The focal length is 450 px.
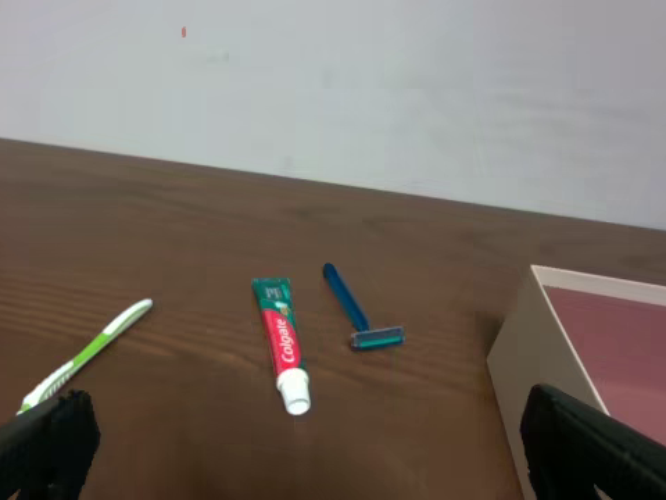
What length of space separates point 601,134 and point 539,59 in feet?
0.423

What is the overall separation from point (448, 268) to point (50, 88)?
551 mm

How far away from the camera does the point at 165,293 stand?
0.376 meters

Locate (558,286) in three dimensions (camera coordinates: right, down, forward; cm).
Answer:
(15.5, 2.5, 32.2)

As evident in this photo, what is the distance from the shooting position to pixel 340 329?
0.372 metres

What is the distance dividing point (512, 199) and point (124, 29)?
0.542 m

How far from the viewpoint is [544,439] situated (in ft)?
0.298

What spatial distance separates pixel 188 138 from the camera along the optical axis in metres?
0.595

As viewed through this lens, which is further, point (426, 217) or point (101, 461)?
point (426, 217)

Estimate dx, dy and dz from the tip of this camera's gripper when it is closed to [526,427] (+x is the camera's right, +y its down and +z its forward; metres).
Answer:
(0.049, 0.003, 0.003)

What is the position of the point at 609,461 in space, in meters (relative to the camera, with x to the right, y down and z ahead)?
(0.043, 0.033, 0.073)

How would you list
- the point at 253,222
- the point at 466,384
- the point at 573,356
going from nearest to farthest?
the point at 573,356 < the point at 466,384 < the point at 253,222

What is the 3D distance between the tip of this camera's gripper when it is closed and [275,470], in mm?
191

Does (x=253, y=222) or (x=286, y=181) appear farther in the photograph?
(x=286, y=181)

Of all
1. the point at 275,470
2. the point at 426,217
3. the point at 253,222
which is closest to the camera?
the point at 275,470

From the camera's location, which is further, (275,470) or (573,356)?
(275,470)

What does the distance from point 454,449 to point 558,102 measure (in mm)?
446

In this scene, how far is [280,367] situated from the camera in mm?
309

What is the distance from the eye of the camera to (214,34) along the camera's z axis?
1.724ft

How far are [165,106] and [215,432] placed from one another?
0.449 metres

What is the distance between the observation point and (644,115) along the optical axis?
1.846ft

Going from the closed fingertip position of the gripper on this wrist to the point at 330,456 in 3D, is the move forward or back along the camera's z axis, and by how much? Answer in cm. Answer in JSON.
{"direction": "forward", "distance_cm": 17.8}

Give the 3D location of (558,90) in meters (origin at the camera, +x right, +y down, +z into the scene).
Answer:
(0.264, -0.188, 0.550)

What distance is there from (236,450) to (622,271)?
47.4cm

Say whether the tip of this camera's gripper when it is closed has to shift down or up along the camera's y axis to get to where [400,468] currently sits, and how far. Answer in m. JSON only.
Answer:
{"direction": "down", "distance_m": 0.098}

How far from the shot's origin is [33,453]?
0.231ft

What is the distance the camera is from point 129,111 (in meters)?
0.578
